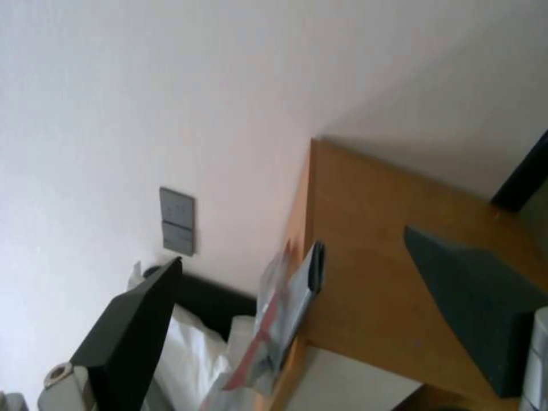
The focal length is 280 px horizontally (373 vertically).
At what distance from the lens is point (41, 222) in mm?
858

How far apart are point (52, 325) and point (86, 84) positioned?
1055mm

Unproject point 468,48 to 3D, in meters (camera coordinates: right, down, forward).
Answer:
(0.312, -0.190, 0.438)

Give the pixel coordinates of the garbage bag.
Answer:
(274, 307)

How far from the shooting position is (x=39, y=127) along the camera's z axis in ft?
2.20

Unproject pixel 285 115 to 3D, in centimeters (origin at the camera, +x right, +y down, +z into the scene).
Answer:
(2.3, -13.6, 54.8)

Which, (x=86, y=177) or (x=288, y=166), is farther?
(x=86, y=177)

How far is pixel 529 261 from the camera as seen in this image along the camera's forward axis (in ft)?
1.56

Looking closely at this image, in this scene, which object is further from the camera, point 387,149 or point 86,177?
point 86,177

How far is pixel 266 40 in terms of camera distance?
0.48m

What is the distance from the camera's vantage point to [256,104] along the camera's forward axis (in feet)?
1.80

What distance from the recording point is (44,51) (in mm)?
566

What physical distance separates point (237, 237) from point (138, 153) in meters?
0.29

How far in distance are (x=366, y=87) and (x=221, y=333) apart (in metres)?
0.68

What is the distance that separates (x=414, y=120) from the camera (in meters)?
0.51

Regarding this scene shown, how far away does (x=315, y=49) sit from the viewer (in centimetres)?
47.7

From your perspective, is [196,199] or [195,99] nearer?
[195,99]

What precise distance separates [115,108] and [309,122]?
42.5cm
